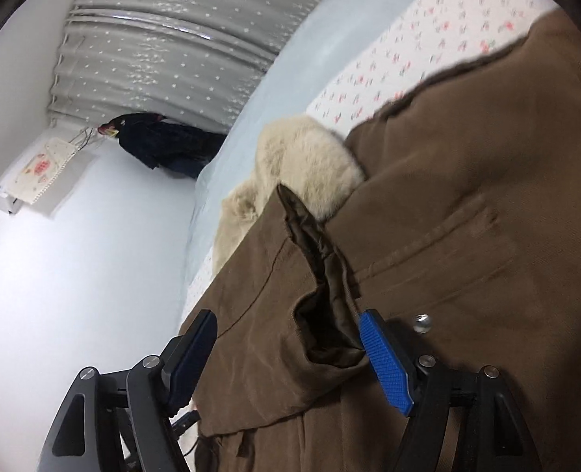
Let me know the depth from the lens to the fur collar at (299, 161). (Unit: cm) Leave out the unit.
19.4
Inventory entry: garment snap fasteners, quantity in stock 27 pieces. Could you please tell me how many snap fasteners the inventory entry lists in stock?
27 pieces
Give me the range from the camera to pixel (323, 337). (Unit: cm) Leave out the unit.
15.0
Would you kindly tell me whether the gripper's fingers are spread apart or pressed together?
The fingers are spread apart.
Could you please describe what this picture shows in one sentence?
A gripper's dark fingers are at the bottom of the view, over a brown garment with fluffy cream lining lying on a patterned fabric surface, with a few other items in the background.
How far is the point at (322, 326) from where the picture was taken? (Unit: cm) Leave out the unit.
15.3
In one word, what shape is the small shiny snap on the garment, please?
Round
